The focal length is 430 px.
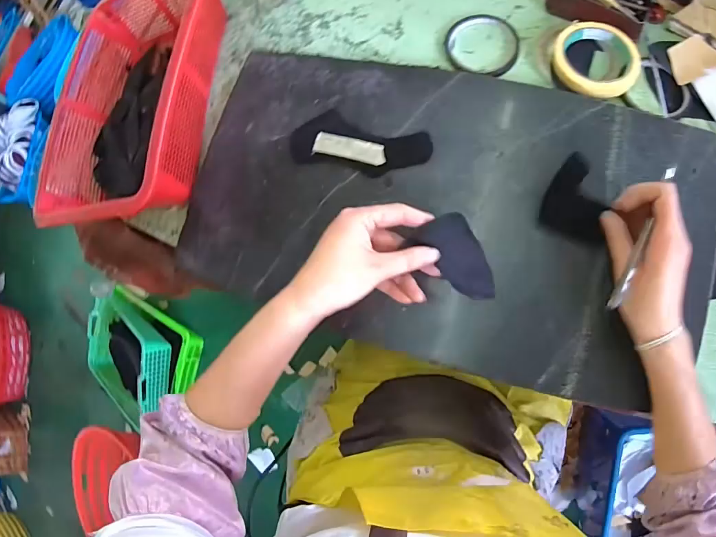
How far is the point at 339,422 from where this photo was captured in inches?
19.01

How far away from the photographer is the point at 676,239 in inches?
10.40

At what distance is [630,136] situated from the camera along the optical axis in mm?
344

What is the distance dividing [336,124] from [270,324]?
0.777 ft

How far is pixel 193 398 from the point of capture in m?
0.324

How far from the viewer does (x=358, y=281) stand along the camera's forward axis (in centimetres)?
32.4

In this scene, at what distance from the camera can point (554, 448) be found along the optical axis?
1.631ft

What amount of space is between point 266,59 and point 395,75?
0.186m

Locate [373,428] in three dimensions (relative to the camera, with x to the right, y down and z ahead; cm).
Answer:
(1.3, 18.3, 46.1)

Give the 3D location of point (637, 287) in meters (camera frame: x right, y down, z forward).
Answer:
(0.217, 0.020, 0.280)

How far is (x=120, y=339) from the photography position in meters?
1.268

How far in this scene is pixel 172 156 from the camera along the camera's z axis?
17.91 inches

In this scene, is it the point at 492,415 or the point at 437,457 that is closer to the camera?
the point at 437,457

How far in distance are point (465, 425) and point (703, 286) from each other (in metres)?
0.297

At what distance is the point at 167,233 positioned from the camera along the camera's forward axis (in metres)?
0.539

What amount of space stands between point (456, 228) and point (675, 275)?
194 mm

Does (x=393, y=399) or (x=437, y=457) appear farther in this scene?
(x=393, y=399)

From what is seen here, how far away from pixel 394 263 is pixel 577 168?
200 mm

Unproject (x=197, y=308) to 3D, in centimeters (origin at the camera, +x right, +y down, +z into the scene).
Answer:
(-55.6, 14.7, 138.3)

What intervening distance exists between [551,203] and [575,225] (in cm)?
3.2
